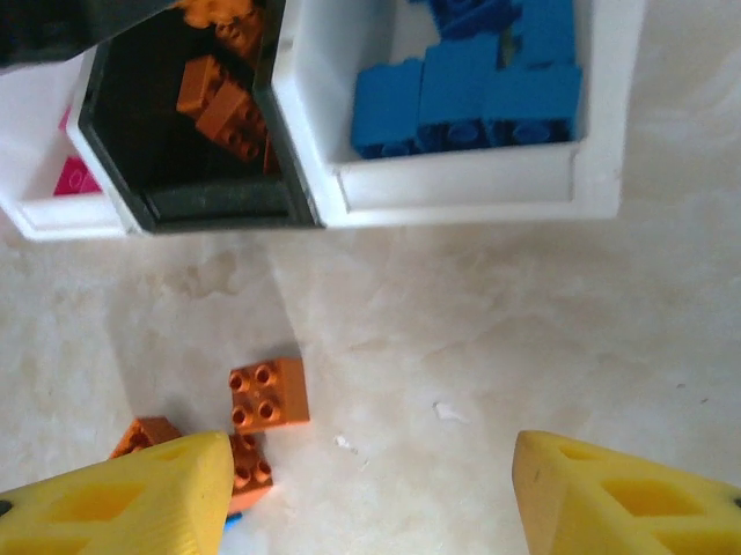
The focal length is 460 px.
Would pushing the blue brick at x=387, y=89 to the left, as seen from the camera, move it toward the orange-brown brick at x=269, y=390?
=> Yes.
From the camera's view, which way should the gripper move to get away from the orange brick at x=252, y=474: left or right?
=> Right.
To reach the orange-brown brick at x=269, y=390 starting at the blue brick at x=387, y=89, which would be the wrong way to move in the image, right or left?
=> Right.
